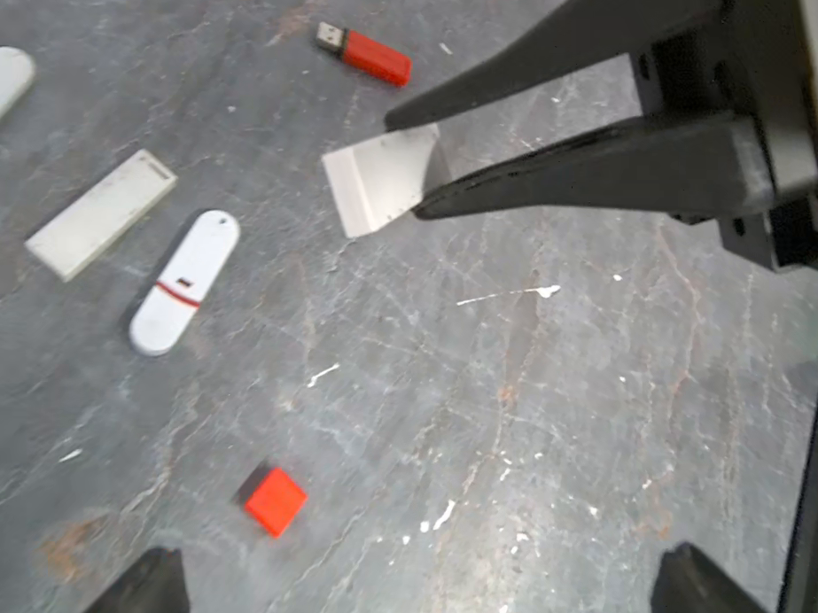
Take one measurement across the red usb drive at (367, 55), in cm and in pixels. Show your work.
True size ≈ 5.5 cm
Opposite edges: (316, 31), (411, 76)
Size in the image = √((411 - 316)² + (76 - 31)²) = 105 px
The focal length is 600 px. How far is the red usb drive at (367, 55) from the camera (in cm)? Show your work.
Distance from the camera = focal length · true size / size in the image = 600 · 5.5 / 105 = 31.4 cm
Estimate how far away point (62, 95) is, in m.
0.245
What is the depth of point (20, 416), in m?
0.195
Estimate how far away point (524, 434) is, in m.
0.278
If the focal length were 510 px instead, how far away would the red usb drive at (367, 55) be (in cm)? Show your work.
Distance from the camera = focal length · true size / size in the image = 510 · 5.5 / 105 = 26.7 cm
